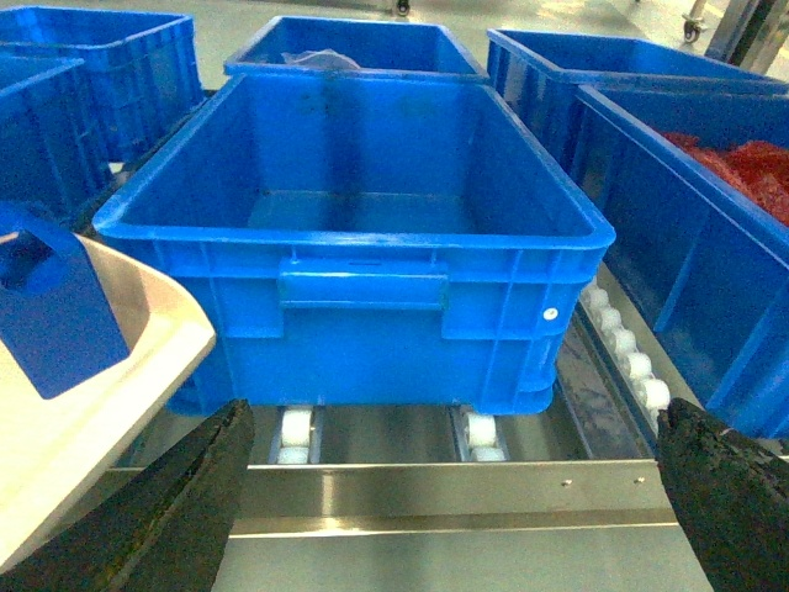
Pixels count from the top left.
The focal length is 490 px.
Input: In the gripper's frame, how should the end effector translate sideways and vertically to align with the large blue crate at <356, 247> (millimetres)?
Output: Left: 38 millimetres / down: 44 millimetres.
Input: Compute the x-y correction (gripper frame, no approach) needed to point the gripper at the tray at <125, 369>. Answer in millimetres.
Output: Left: 165 millimetres / down: 97 millimetres.
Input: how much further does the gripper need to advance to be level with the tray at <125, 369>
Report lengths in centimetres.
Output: 13.9 centimetres.
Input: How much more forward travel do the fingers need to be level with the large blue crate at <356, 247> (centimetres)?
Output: 18.8 centimetres.
